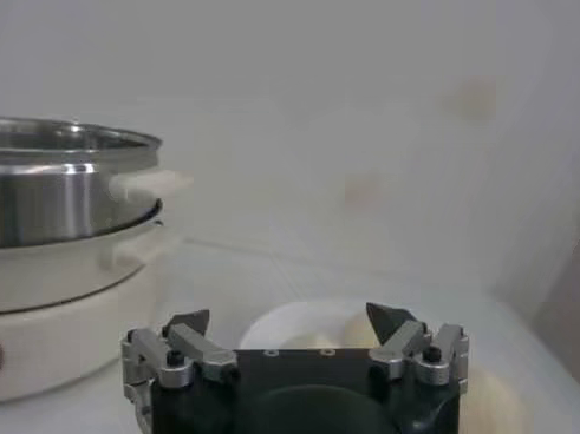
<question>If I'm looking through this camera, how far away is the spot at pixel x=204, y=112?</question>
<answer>66.7 cm</answer>
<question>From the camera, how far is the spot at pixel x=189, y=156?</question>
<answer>68.5 cm</answer>
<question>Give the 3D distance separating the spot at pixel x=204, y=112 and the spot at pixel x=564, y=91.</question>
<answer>56.0 cm</answer>
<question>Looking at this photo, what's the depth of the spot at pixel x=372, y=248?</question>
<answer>68.3 cm</answer>
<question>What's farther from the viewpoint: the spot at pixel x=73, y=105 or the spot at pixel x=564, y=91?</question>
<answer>The spot at pixel x=73, y=105</answer>
